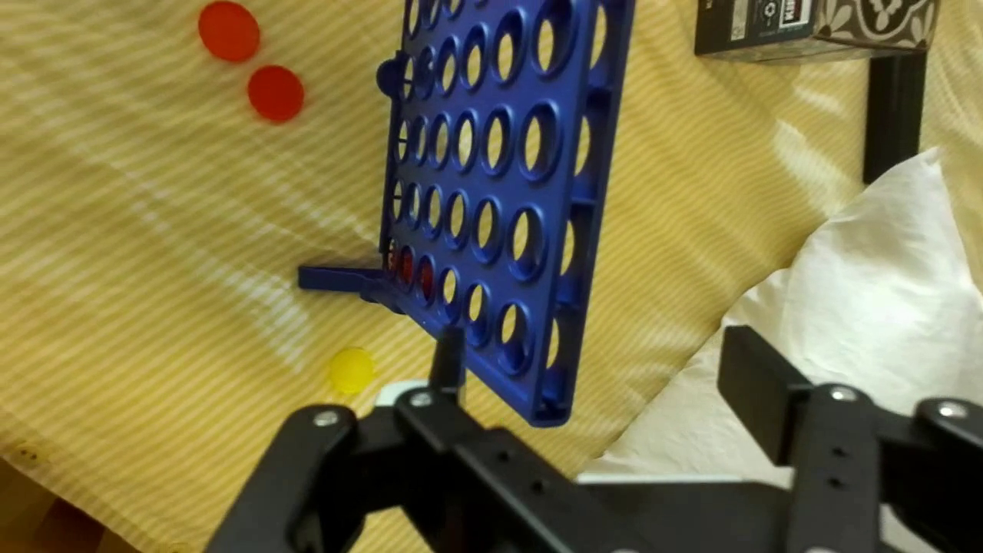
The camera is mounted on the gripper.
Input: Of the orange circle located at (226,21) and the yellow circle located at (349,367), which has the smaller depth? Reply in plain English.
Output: Checking the orange circle located at (226,21) against the yellow circle located at (349,367), the one with less depth is the orange circle.
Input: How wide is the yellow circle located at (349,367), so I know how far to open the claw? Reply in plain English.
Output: A grasp on the yellow circle located at (349,367) requires a jaw opening of about 1.2 inches.
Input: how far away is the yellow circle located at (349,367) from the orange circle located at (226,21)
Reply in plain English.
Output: The distance separating the orange circle located at (226,21) and the yellow circle located at (349,367) is roughly 9.0 inches.
